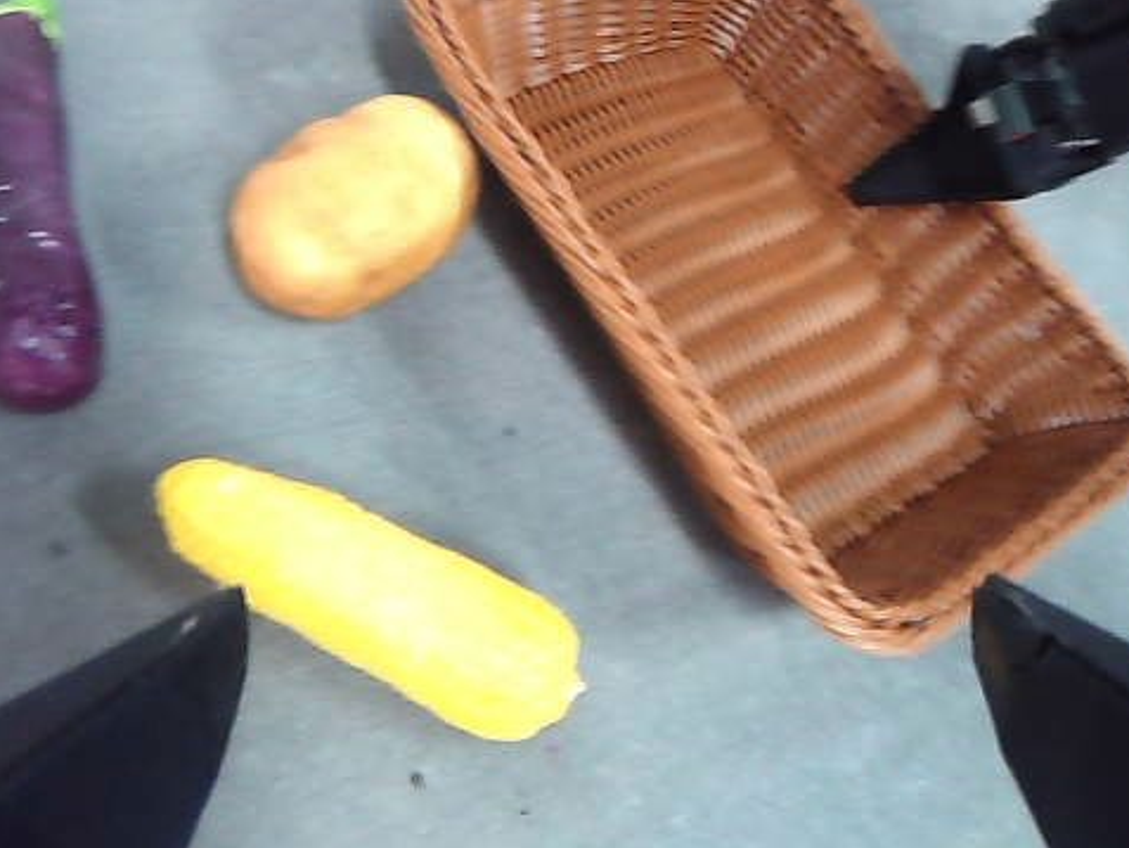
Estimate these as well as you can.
Weighing the basket at (x=786, y=257) against the corn at (x=370, y=598) for camera distance, the nearer is the corn.
The distance separating the corn at (x=370, y=598) and the basket at (x=786, y=257) is roughly 0.251 metres.
A grasp on the potato at (x=351, y=202) requires a jaw opening of about 0.062 metres.
Judging from the image, the potato at (x=351, y=202) is about 0.094 metres long.
From the viewpoint of this photo, the eggplant at (x=22, y=207) is 0.325 metres away.
